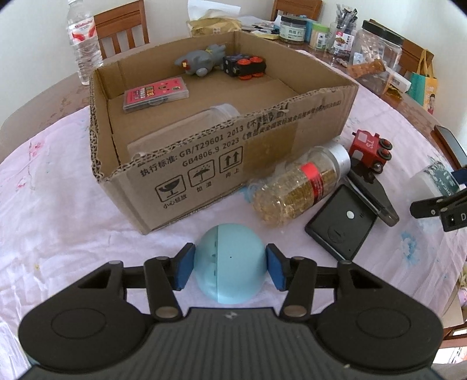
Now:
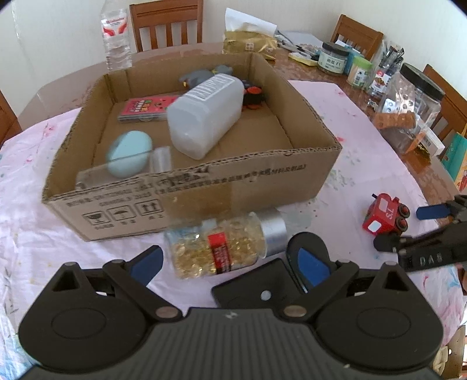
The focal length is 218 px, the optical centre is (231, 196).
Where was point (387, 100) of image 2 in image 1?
[355, 53]
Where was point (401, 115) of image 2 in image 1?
[370, 64]
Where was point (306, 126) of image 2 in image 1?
[318, 78]
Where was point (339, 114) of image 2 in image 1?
hidden
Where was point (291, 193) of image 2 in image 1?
[329, 130]
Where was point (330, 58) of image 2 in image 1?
[291, 29]
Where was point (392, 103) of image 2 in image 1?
[360, 55]
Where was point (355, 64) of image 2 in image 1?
[315, 30]
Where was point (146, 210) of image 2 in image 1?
[227, 164]
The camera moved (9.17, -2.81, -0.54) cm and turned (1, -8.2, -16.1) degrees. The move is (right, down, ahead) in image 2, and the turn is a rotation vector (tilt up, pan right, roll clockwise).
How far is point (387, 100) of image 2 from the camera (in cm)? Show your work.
Match in image 1: (355, 53)
Lens distortion: too large to triangulate
Depth by eye ≈ 29.4 cm
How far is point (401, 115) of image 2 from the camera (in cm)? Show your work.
Match in image 1: (370, 64)
Lens distortion: too large to triangulate
Depth by eye ≈ 27.8 cm
